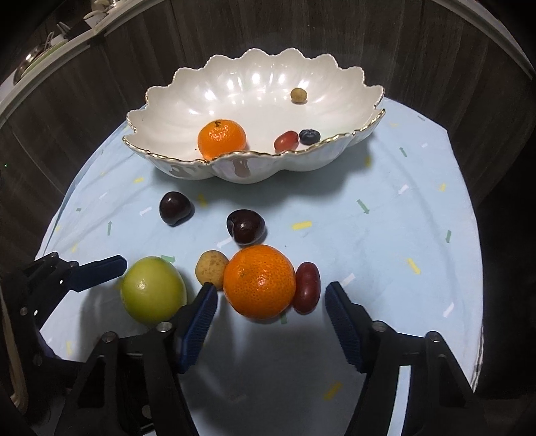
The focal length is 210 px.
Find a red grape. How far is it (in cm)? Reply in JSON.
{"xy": [307, 288], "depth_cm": 12.4}
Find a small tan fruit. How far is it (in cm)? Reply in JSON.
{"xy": [211, 270], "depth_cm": 12.9}
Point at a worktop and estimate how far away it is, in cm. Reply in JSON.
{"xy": [385, 235], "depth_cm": 15.1}
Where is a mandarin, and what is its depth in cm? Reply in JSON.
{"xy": [260, 282], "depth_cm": 11.0}
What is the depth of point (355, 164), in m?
0.191
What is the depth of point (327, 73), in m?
0.219
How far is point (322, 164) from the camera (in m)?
0.148
